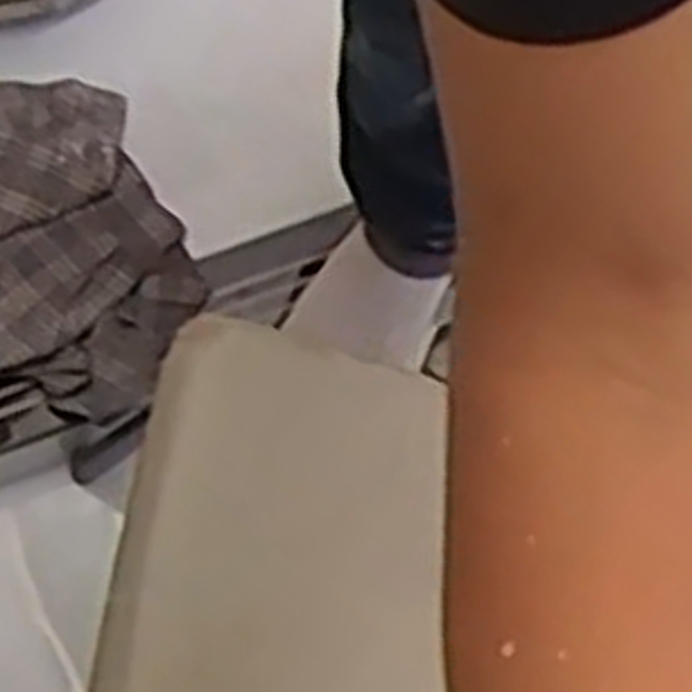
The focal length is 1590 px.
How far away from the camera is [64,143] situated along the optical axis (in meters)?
1.356

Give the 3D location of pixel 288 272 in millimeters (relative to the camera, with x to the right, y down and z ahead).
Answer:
(-50, -63, 1366)

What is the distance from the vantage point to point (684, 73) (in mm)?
325

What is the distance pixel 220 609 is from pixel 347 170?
48.5cm

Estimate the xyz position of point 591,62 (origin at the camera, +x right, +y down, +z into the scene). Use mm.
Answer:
(48, -56, 319)

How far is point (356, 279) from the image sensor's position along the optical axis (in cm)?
133.4

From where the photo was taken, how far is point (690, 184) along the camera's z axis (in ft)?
1.104

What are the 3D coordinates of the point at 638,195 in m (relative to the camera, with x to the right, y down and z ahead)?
(0.060, -0.031, 0.335)

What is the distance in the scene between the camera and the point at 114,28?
1492 millimetres

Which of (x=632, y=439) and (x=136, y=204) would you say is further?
(x=136, y=204)

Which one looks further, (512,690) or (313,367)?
(313,367)

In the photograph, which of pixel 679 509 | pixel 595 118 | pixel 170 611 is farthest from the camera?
pixel 170 611

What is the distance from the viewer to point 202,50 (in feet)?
5.475

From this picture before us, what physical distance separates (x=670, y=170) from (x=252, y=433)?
0.596 m

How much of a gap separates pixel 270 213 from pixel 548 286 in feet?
5.529

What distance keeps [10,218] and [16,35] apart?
18.3 centimetres

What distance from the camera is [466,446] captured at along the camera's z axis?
0.364m

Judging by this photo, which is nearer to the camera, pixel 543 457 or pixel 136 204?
pixel 543 457

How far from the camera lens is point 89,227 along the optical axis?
1.332 metres

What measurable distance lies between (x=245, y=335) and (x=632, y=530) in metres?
0.589

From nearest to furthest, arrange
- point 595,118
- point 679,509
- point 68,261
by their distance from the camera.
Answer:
point 595,118 → point 679,509 → point 68,261

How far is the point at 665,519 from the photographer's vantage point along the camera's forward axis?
0.360 m

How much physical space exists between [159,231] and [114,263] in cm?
5.2
